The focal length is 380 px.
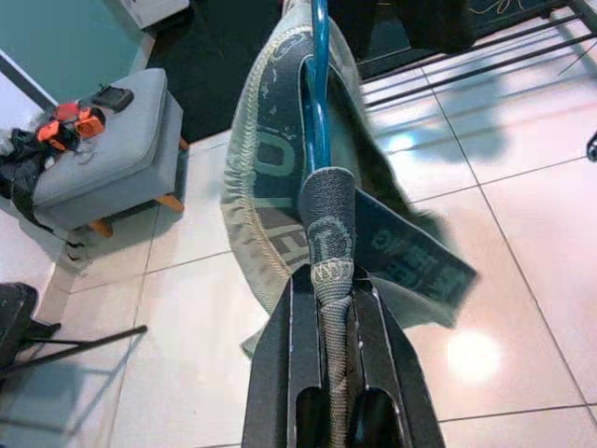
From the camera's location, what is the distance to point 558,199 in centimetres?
93.1

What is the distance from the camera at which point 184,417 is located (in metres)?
0.93

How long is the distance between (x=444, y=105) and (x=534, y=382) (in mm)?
825

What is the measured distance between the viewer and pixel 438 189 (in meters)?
1.04

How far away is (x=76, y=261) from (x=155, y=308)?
16.59 inches

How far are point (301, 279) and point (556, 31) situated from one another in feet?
5.04

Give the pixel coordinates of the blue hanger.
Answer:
(320, 104)

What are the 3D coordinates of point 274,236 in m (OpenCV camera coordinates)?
(-0.010, 0.005, 0.150)

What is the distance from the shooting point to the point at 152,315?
1.11 m

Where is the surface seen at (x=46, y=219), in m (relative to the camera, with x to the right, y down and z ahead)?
(-0.786, -0.010, 1.166)

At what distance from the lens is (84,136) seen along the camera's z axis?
1.14 m

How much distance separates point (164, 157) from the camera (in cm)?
119.4

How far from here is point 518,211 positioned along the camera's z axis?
3.105 feet

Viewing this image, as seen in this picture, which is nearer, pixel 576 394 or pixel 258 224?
pixel 258 224

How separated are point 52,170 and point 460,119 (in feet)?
4.03

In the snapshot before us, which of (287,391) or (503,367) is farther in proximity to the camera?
(503,367)

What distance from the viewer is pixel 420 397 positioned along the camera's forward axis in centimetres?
6.8

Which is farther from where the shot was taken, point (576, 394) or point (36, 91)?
point (36, 91)
